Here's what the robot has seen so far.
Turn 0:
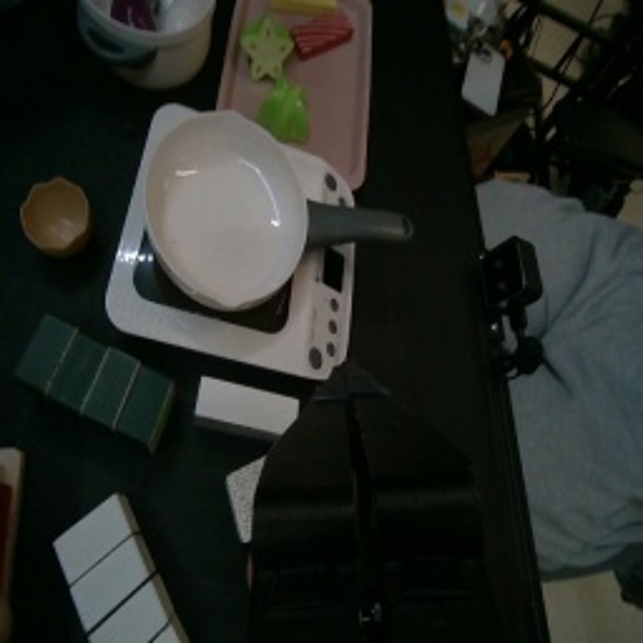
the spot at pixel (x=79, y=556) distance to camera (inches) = 8.5
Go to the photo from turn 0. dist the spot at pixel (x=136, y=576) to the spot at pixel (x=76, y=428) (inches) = 3.5
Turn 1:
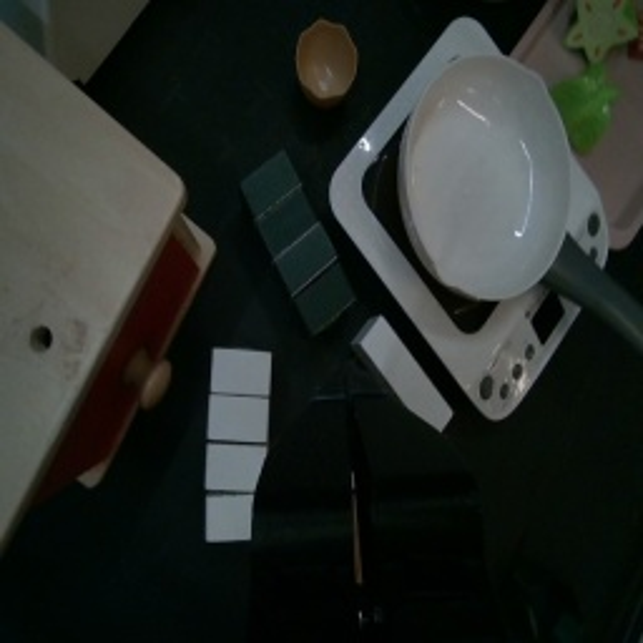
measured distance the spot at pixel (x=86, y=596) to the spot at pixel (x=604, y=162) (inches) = 18.0
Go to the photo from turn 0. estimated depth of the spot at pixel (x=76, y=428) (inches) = 10.2
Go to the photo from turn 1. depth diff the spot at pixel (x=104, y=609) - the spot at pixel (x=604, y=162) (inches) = -2.2
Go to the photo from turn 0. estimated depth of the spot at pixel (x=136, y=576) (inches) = 8.7
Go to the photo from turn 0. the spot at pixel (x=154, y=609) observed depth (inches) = 8.6
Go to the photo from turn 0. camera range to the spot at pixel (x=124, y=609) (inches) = 8.5
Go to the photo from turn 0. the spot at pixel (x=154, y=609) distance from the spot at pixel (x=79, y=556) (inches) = 1.8
